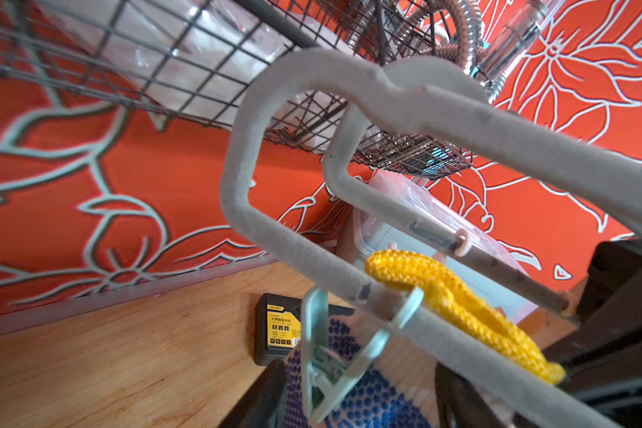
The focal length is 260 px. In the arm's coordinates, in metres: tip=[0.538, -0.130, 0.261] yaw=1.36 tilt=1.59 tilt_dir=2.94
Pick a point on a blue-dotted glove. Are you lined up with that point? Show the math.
Blue-dotted glove: at (368, 415)
Going straight down, the gripper lands at: (359, 369)
Offset right in the image: about 0.008 m
Offset up in the image: about -0.009 m
Image right, in the arm's axes = (cos(yaw), sin(yaw)) = (cos(1.36), sin(1.36)) = (0.209, 0.978)
Image up, in the arm's axes = (-sin(yaw), cos(yaw)) = (-0.978, 0.209)
Move = offset right * image right + offset up * image up = 0.008 * (0.209, 0.978) + (-0.009) * (-0.978, 0.209) = (0.010, 0.006) m
New position = tip + move = (0.538, -0.130) + (0.010, 0.006) = (0.548, -0.124) m
Length of the move = sqrt(0.010^2 + 0.006^2) = 0.012 m
Lined up (within 0.02 m)? 0.012 < 0.02, so yes
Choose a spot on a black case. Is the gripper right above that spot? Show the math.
Black case: at (277, 327)
Going straight down, the gripper lands at: (359, 369)
Offset right in the image: about -0.003 m
Offset up in the image: about 0.189 m
Image right, in the arm's axes = (cos(yaw), sin(yaw)) = (cos(1.36), sin(1.36)) = (0.209, 0.978)
Image up, in the arm's axes = (-sin(yaw), cos(yaw)) = (-0.978, 0.209)
Move = offset right * image right + offset up * image up = -0.003 * (0.209, 0.978) + 0.189 * (-0.978, 0.209) = (-0.185, 0.037) m
New position = tip + move = (0.538, -0.130) + (-0.185, 0.037) = (0.353, -0.093) m
Length of the move = sqrt((-0.185)^2 + 0.037^2) = 0.189 m
Lined up (within 0.02 m)? 0.189 >= 0.02, so no
